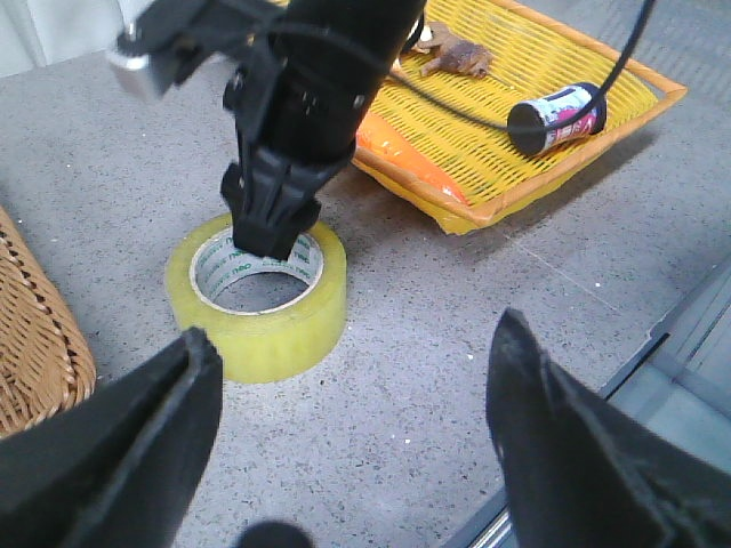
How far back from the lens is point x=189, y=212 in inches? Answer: 17.9
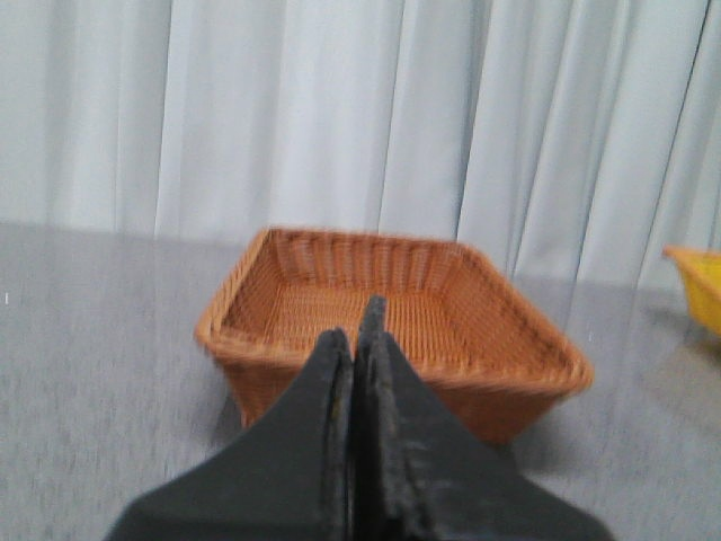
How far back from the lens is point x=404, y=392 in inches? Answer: 3.5
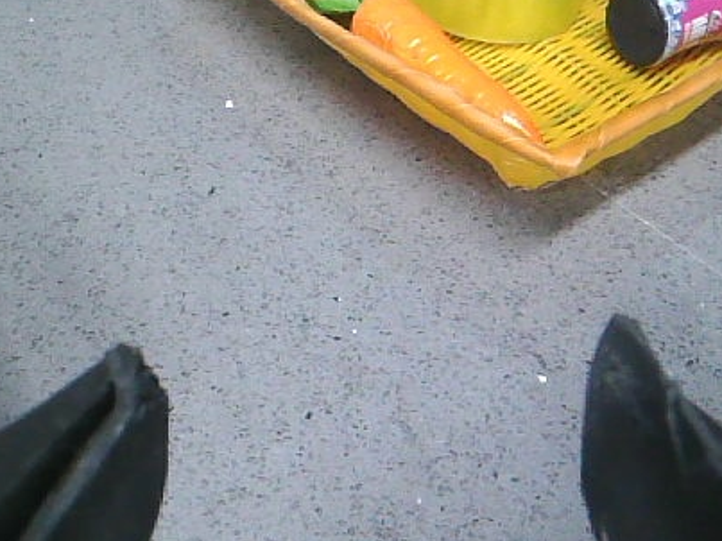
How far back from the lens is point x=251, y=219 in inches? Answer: 16.5
